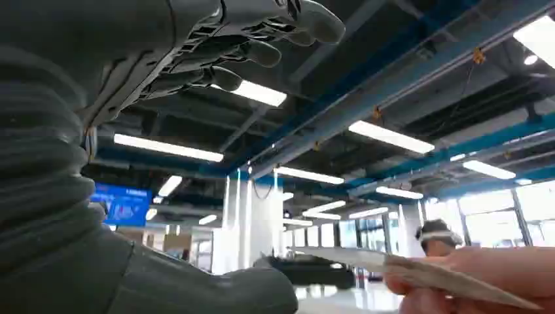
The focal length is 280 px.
1. Camera distance of the surface at (x=111, y=200), in meters? Answer in JSON.
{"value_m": 5.01}
